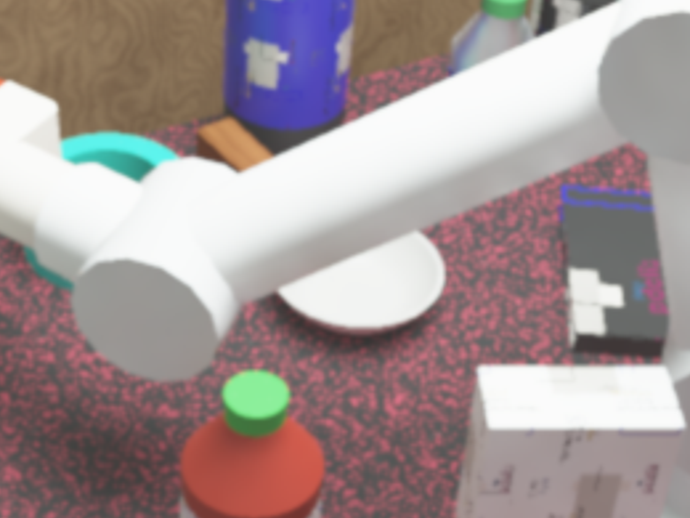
Input: Which is farther out, the spot at (521, 386) or the spot at (399, 312)?
Output: the spot at (399, 312)
Input: The spot at (83, 131) is how far from the spot at (521, 386)? I need it in cm.
Output: roughly 93.6cm
Input: Where along the depth axis is the box at (555, 516), counting from the camera? I need it in cm.
Output: roughly 79.4cm
Input: Find the depth of the spot at (688, 506). I need it in cm.
Output: roughly 90.5cm
Input: So how far away from us is the spot at (311, 120) in this picture? I need it in cm.
Output: roughly 115.4cm
Input: I'd like the distance from the camera to the spot at (168, 370). I need it in cm.
Output: roughly 84.9cm
Input: Depth ordering question: the spot at (606, 240) in front of the spot at (83, 131) relative to the camera?
Output: yes
Input: Please give distance of the box at (555, 516) from the spot at (311, 120). I need it in cm.
Output: roughly 43.7cm
